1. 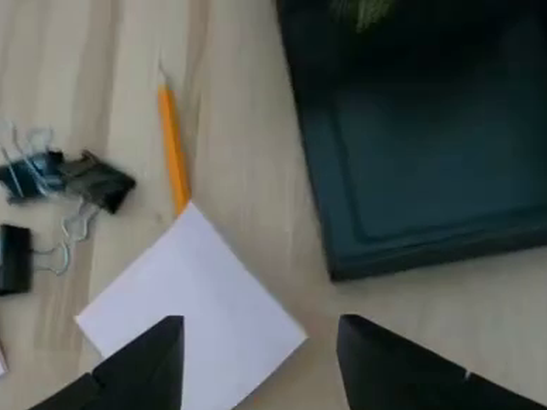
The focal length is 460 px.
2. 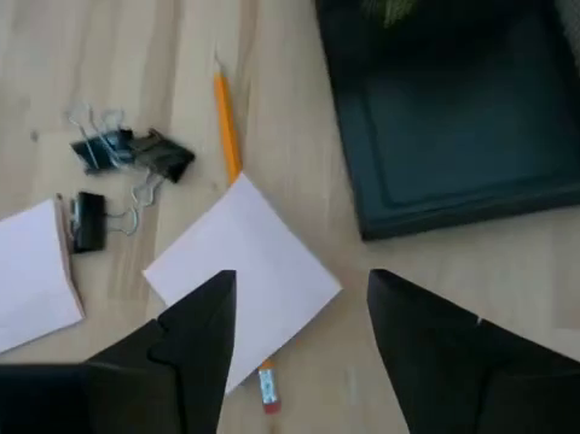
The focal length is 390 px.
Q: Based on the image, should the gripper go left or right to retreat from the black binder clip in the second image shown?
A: right
